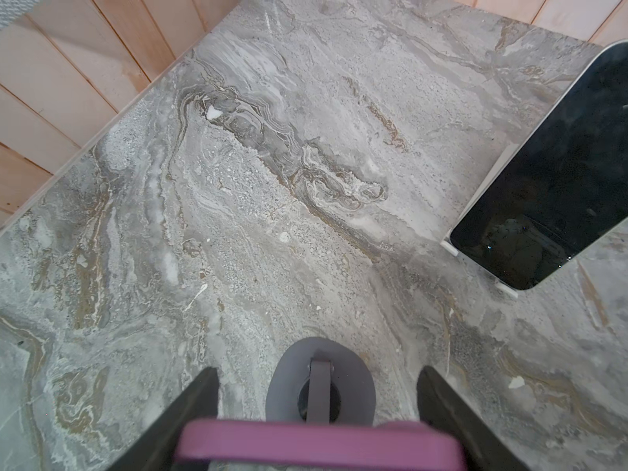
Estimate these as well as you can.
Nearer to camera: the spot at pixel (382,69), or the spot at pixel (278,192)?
The spot at pixel (278,192).
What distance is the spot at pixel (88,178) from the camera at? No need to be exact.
0.30 m.
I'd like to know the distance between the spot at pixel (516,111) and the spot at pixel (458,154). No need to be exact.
0.08 m.
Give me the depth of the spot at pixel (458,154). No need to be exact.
0.27 m.
